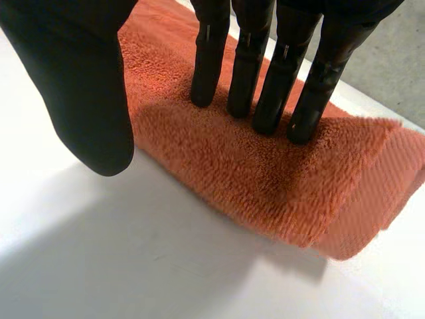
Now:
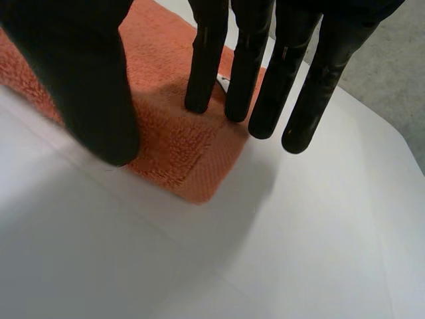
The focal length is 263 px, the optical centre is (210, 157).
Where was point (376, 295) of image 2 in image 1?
out of view
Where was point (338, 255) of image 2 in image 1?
out of view
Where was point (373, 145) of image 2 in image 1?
out of view
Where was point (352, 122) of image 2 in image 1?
out of view
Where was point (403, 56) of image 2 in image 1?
out of view
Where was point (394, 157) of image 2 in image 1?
out of view
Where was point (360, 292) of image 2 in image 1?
out of view
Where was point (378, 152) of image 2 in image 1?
out of view
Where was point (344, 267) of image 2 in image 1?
out of view
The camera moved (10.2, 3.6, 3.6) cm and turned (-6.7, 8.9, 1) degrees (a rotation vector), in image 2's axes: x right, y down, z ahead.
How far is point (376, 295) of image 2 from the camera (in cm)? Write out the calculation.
In image 1: out of view, so can't triangulate
Depth ≈ 15.3 cm
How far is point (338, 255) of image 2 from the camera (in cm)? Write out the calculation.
In image 1: out of view, so can't triangulate
Depth ≈ 15.8 cm
